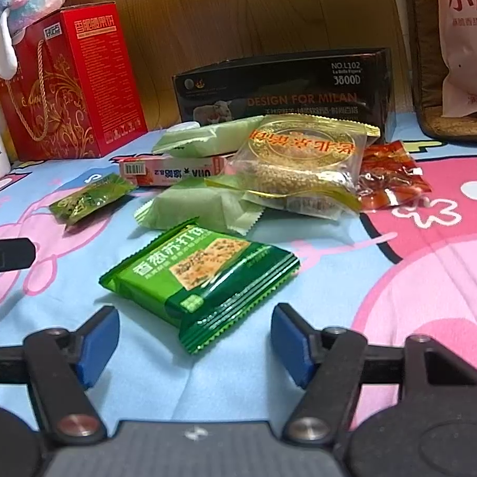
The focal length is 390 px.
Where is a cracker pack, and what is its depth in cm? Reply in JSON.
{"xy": [203, 278], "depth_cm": 17.3}
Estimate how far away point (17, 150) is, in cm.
58.2
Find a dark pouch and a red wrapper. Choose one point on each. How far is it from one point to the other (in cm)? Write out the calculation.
Dark pouch: pixel (91, 199), depth ≈ 30.9 cm
Red wrapper: pixel (391, 180), depth ≈ 22.5 cm
Offset across the image ≈ 20.9 cm
Depth offset = 30.9 - 22.5 = 8.4 cm
Total distance = √(offset across the image² + depth offset²) = √(20.9² + 8.4²) = 22.5 cm
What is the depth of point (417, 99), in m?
0.397
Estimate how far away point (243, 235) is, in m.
0.231
